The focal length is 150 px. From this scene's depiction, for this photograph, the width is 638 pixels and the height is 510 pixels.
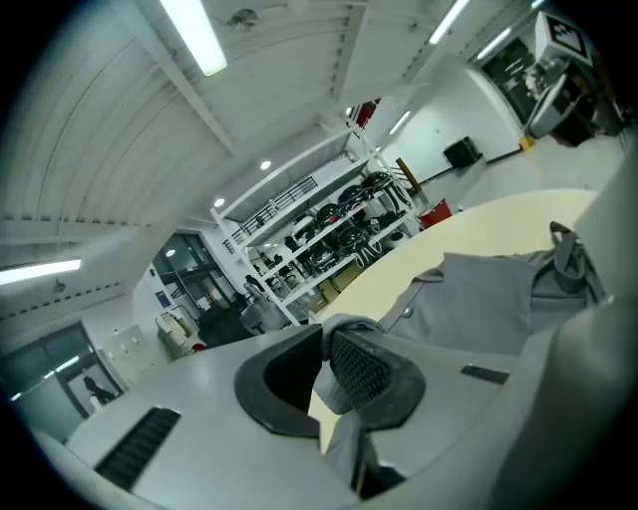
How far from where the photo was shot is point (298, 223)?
164.9 centimetres

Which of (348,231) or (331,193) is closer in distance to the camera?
(348,231)

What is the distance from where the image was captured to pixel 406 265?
20.46 inches

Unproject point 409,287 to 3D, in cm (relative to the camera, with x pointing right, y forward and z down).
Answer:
(23.8, 38.2, 8.9)

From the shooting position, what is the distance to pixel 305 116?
1.889 m

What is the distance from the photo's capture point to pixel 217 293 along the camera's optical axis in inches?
202.57

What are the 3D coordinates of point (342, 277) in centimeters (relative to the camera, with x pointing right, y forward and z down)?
(22.9, 178.1, 26.4)

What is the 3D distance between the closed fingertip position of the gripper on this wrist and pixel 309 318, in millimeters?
2030

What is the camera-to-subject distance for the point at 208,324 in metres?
1.382

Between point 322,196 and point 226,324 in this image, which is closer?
point 226,324

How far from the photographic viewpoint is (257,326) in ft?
4.792

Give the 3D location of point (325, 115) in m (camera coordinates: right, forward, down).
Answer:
(0.035, 1.862, -2.211)

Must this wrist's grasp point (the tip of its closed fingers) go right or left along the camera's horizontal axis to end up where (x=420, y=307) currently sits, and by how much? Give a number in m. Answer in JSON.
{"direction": "right", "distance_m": 0.212}

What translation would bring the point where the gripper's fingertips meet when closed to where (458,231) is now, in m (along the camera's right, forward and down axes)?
(0.477, 0.324, -0.140)

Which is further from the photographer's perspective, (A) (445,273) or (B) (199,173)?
(B) (199,173)

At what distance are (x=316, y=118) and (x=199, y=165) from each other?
79.02 inches

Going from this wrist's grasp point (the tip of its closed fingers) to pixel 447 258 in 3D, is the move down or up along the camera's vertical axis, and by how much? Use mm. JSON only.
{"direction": "up", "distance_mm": 45}

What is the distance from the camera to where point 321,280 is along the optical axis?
162.4cm

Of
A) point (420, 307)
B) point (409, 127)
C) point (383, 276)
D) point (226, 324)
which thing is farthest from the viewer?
point (409, 127)

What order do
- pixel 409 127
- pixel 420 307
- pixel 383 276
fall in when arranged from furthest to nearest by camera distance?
pixel 409 127
pixel 383 276
pixel 420 307

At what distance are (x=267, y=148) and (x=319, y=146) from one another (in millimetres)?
1146

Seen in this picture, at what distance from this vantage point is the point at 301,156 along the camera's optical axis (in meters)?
1.469

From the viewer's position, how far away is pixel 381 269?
0.625m

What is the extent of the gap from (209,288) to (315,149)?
5982mm

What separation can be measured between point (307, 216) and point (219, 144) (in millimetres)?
1646

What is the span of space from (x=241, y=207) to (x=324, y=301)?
1.582 metres

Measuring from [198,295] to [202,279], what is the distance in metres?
0.838
